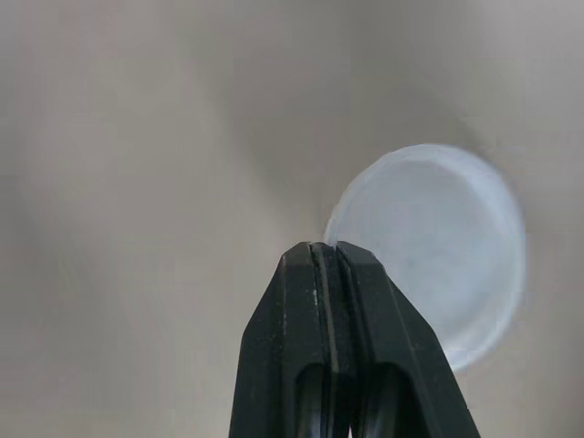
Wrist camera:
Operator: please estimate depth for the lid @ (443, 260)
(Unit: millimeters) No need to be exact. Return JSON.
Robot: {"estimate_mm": 122}
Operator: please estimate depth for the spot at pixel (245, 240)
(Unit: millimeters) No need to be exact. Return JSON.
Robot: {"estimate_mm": 124}
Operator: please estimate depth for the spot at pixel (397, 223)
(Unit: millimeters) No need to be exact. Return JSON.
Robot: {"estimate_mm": 120}
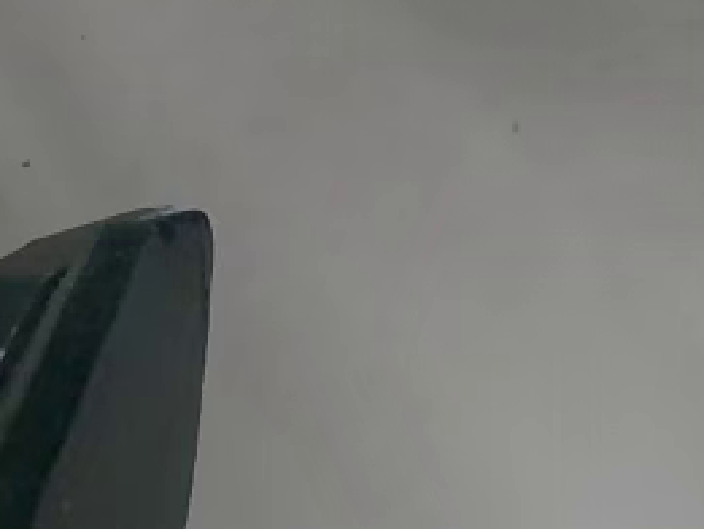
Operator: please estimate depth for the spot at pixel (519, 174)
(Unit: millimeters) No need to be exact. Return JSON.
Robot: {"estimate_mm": 156}
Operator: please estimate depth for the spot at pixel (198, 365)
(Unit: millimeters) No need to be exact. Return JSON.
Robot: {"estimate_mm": 97}
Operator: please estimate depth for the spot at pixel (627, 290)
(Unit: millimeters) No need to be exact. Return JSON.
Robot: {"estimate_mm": 152}
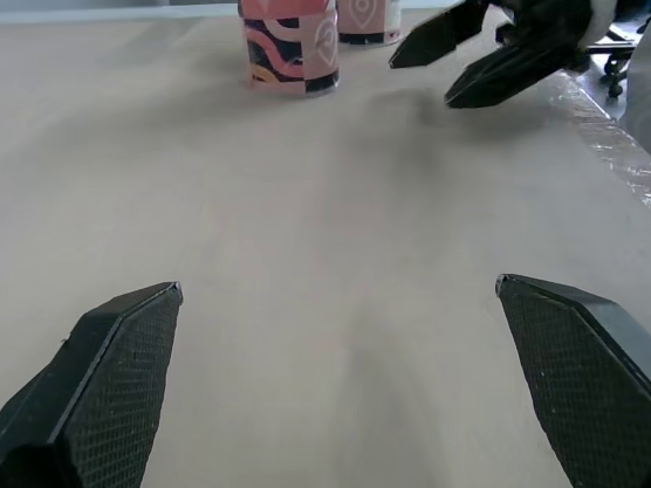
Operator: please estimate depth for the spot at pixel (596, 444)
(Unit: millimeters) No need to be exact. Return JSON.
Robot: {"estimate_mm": 69}
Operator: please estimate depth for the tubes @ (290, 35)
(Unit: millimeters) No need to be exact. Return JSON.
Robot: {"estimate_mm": 312}
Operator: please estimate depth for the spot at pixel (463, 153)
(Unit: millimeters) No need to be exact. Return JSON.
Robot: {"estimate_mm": 260}
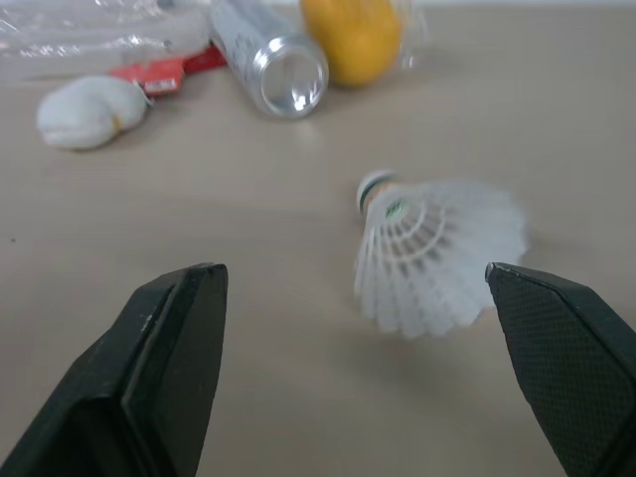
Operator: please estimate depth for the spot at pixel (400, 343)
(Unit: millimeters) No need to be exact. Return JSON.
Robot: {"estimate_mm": 144}
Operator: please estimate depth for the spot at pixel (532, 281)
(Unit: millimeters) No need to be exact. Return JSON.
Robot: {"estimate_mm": 83}
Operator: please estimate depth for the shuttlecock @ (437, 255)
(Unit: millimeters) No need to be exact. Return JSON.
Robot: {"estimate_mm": 161}
